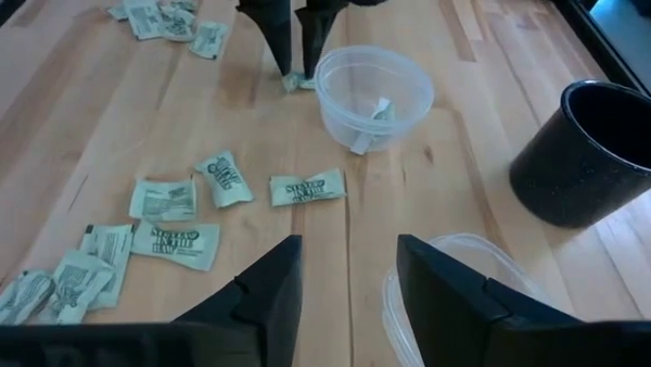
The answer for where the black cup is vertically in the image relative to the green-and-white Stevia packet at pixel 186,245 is up.
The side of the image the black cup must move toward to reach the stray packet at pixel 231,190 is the left.
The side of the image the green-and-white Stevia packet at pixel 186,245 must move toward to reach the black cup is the right.
